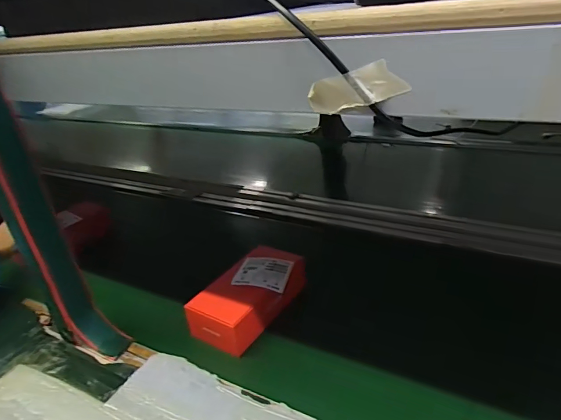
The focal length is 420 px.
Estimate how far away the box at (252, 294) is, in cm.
64.1
